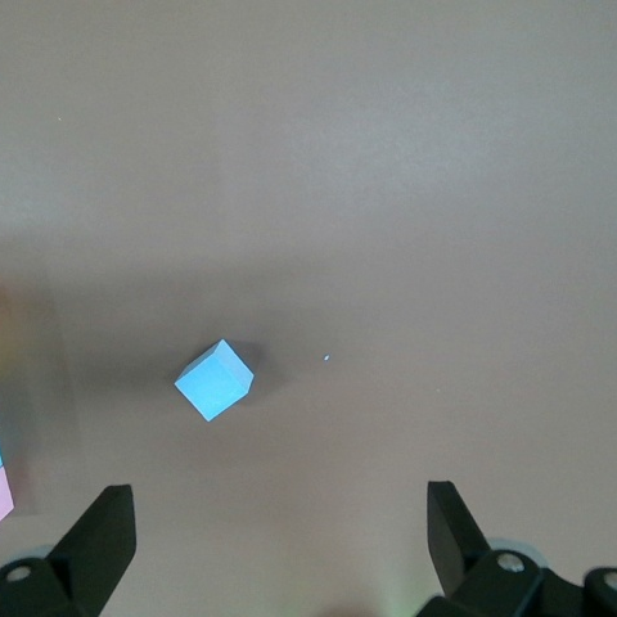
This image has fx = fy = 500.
Projected onto the approach axis, the distance from the fingertips to the loose blue block comes to 15 in.
The arm's lateral step to align the jaws with the loose blue block is 4 in to the left.
